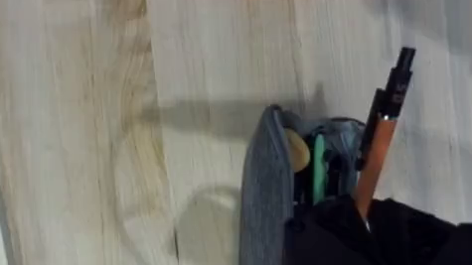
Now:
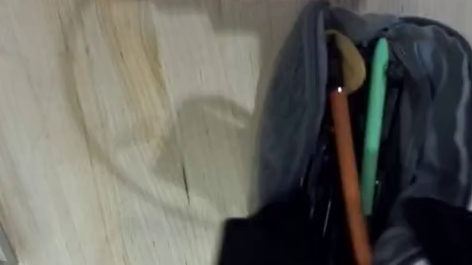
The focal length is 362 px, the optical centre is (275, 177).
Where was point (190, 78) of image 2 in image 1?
[184, 165]
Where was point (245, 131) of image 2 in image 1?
[225, 204]
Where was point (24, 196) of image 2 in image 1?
[43, 259]
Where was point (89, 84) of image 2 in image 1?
[109, 170]
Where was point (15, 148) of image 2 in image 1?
[44, 219]
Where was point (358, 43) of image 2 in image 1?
[304, 136]
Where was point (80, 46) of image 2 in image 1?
[106, 143]
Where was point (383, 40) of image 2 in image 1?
[320, 135]
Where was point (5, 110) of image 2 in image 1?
[42, 190]
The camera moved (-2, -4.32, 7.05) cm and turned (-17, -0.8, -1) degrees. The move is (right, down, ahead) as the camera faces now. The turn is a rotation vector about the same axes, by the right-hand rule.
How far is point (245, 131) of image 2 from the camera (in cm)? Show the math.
In image 1: (225, 204)
Lens distortion: small
With the camera's turn undone = (225, 204) rotated by (17, 0.8, 1) degrees = (230, 94)
Parallax in y = 94 − 131 = -37 px
Pixels from centre = 94 − 177 = -83 px
Depth = (focal length × move down − pixels from centre × move ahead) / parallax = (362 × (-4.32) − (-83) × 7.05) / (-37) = (-1563.84 − (-585.15)) / (-37) = -978.69 / (-37) = 26.5 cm
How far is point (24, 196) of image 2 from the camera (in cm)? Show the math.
In image 1: (43, 259)
Lens distortion: small
With the camera's turn undone = (43, 259) rotated by (17, 0.8, 1) degrees = (54, 146)
Parallax in y = 146 − 196 = -50 px
Pixels from centre = 146 − 177 = -31 px
Depth = (focal length × move down − pixels from centre × move ahead) / parallax = (362 × (-4.32) − (-31) × 7.05) / (-50) = (-1563.84 − (-218.55)) / (-50) = -1345.29 / (-50) = 26.9 cm
